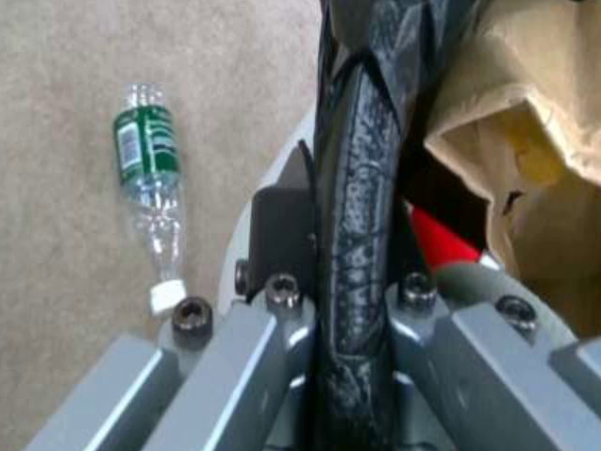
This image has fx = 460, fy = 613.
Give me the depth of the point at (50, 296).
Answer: ~408 millimeters
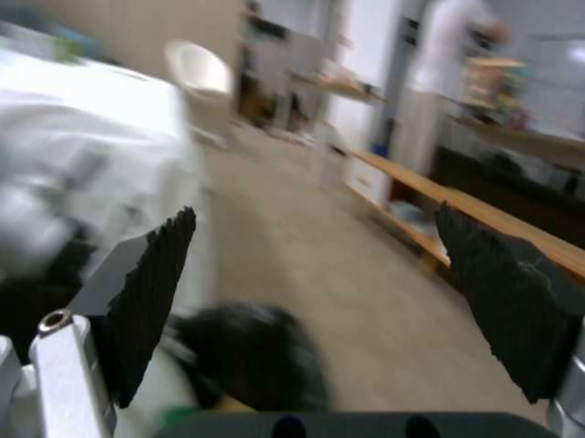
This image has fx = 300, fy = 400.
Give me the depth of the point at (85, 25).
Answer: ~3352 millimeters
